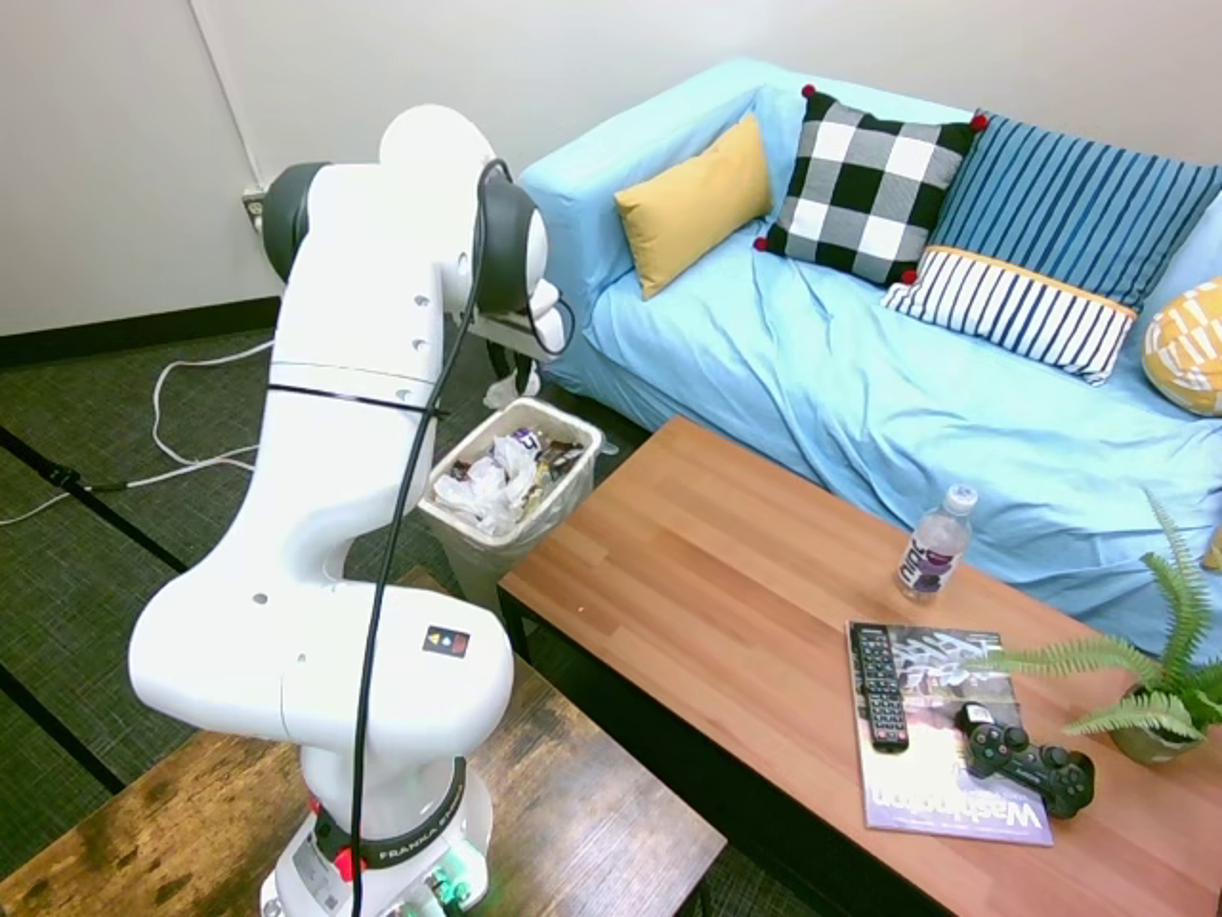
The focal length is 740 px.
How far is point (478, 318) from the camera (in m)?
1.151
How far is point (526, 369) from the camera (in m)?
1.186
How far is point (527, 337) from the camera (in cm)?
110.6
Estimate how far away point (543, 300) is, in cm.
106.4
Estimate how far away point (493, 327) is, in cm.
114.2
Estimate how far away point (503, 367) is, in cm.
120.2
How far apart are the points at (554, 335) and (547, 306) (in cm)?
4.6
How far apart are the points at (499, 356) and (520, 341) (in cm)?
8.0
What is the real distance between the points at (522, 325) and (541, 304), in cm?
5.8
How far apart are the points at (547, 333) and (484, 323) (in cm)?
12.9
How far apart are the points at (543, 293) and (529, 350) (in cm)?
9.3
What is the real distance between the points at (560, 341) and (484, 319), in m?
0.132
